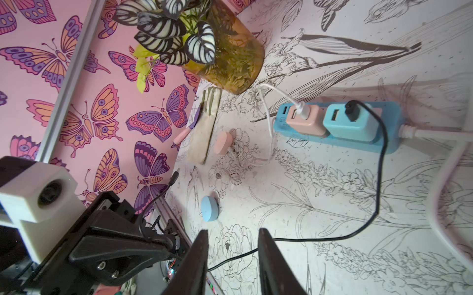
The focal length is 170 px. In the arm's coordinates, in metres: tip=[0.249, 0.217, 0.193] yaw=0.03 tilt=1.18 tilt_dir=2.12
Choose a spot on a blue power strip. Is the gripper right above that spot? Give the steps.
Blue power strip: pixel (391, 115)
Spot straight below the gripper: (350, 237)
Offset right in the image ≈ 0.080 m
Offset up in the image ≈ 0.110 m
Image right, in the arm's axes = (cos(yaw), sin(yaw)) = (cos(0.03), sin(0.03)) = (1.000, 0.030)
Image up, in the arm's axes = (-sin(yaw), cos(yaw)) = (-0.030, 1.000)
Move = offset right * image right + offset up * image up = 0.080 * (1.000, 0.030) + 0.110 * (-0.030, 1.000) = (0.077, 0.112) m
Goal = tip + move = (0.249, 0.217) + (0.077, 0.112) = (0.326, 0.329) m
Distance to move = sqrt(0.077^2 + 0.112^2) = 0.136 m
Lined up (within 0.02 m)? 0.136 >= 0.02, so no
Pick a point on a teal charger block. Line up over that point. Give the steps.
Teal charger block: pixel (360, 129)
Spot straight below the gripper: (350, 237)
Offset right in the image ≈ 0.057 m
Offset up in the image ≈ 0.086 m
Image right, in the arm's axes = (cos(yaw), sin(yaw)) = (cos(0.03), sin(0.03)) = (1.000, 0.030)
Image up, in the arm's axes = (-sin(yaw), cos(yaw)) = (-0.030, 1.000)
Move = offset right * image right + offset up * image up = 0.057 * (1.000, 0.030) + 0.086 * (-0.030, 1.000) = (0.054, 0.088) m
Goal = tip + move = (0.249, 0.217) + (0.054, 0.088) = (0.303, 0.305) m
Distance to move = sqrt(0.054^2 + 0.088^2) = 0.103 m
Lined up before moving (within 0.02 m)? 0.103 >= 0.02, so no
